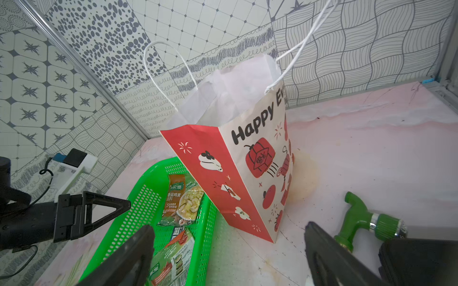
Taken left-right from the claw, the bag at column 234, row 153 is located 0.7 cm right.
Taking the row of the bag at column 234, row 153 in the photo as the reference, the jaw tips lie below it.
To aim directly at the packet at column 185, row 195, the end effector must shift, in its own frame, down.
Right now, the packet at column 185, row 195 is 40.2 cm from the gripper tips.
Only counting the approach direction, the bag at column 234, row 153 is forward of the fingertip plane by 9.7 cm.
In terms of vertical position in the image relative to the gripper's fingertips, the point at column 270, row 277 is further down.
